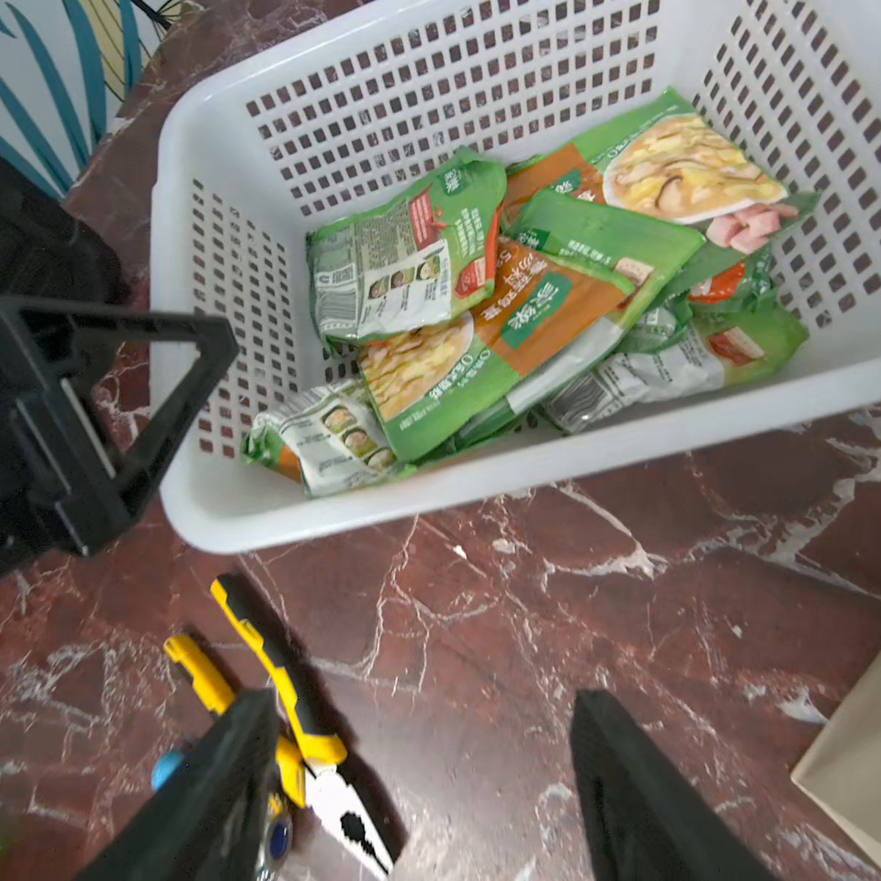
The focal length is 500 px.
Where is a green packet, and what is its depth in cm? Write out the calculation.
Pixel: (400, 264)
Endpoints: (313, 315), (499, 208)
Apparent span = √((499 - 313)² + (315 - 208)²) = 215 px
Real span ≈ 13.0 cm
Depth = focal length × real span / apparent span = 500 × 13.0 / 215 = 30.2 cm
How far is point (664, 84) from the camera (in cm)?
31.5
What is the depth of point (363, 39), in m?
0.283
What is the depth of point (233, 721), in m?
0.084
